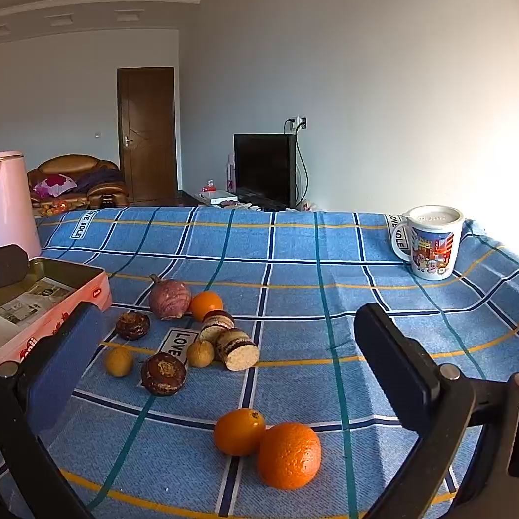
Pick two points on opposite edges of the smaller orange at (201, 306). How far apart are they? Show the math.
Physical span ≈ 3.6 cm
Edges: (191, 312), (219, 296)
Apparent span = sqrt((219 - 191)^2 + (312 - 296)^2) = 32 px
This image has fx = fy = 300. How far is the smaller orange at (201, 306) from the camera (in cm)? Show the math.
Depth = focal length * physical span / apparent span = 300 * 3.6 / 32 = 33.8 cm
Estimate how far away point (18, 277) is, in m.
0.120
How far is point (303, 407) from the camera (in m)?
0.201
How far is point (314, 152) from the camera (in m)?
1.743
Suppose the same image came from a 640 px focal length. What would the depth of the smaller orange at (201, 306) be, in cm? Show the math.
Depth = focal length * physical span / apparent span = 640 * 3.6 / 32 = 72.0 cm
